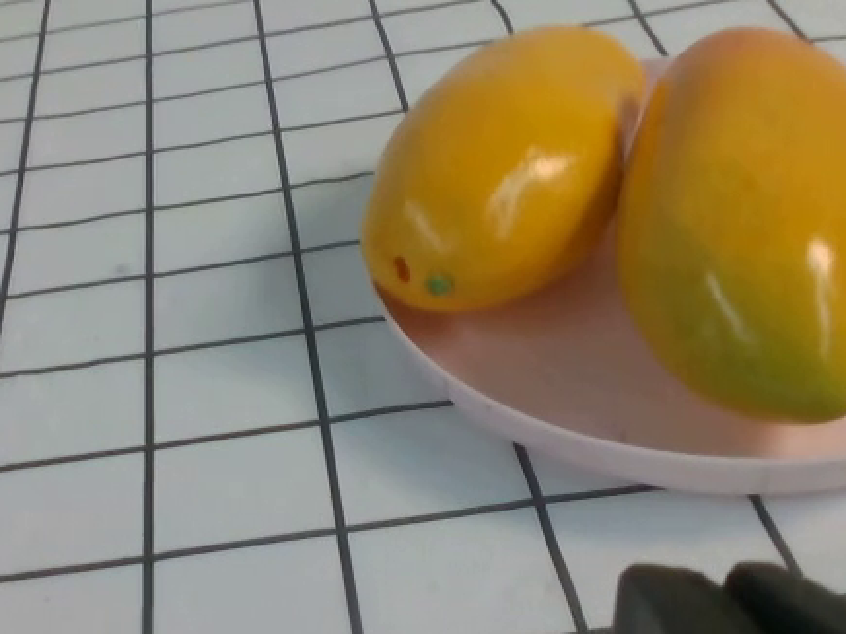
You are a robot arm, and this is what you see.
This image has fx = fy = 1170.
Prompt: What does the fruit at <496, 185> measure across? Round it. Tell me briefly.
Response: 6 centimetres

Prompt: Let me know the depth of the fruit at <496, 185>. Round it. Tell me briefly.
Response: Roughly 30 centimetres.

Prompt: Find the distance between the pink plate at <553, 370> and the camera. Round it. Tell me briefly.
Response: About 32 centimetres.

